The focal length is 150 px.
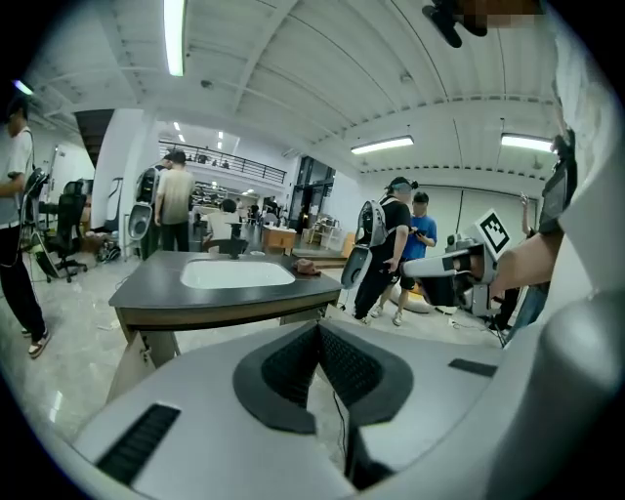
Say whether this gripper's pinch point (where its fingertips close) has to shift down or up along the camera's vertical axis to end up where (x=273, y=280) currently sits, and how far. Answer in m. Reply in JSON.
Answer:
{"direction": "down", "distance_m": 0.083}

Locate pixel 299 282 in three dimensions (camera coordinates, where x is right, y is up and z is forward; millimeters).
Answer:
(-59, -145, 638)

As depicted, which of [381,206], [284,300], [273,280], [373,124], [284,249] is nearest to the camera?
[284,300]

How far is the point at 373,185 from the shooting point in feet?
12.57

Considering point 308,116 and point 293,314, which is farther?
point 308,116

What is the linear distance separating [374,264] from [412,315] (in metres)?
1.31

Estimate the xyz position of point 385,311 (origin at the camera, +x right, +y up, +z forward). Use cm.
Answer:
(104.9, -88.7, 192.1)

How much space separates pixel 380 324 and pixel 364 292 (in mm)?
541

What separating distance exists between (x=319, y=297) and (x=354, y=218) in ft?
13.10

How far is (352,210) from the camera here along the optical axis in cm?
429.7

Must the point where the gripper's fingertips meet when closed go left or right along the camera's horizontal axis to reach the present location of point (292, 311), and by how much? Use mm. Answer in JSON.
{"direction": "left", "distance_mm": 86}

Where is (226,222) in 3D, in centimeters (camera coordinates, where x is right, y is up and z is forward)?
(-107.5, 34.5, 166.8)

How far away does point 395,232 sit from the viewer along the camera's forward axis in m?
1.25

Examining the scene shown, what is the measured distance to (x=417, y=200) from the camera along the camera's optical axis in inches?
58.24

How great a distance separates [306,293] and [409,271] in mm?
417

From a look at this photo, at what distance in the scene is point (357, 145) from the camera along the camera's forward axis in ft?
7.62

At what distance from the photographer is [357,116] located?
161.4 centimetres

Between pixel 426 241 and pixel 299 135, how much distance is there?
2.75m

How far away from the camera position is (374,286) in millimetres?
1395

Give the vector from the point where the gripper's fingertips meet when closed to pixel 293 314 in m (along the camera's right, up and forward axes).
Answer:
(-0.085, -0.210, 0.454)

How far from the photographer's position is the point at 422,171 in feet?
9.37

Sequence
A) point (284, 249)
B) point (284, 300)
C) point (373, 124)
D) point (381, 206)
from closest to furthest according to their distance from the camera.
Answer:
point (284, 300)
point (381, 206)
point (373, 124)
point (284, 249)

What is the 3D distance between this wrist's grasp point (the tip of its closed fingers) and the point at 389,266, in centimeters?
137.6

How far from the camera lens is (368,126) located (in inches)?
69.10

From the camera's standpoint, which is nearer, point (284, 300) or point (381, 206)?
point (284, 300)

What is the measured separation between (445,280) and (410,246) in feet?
5.69
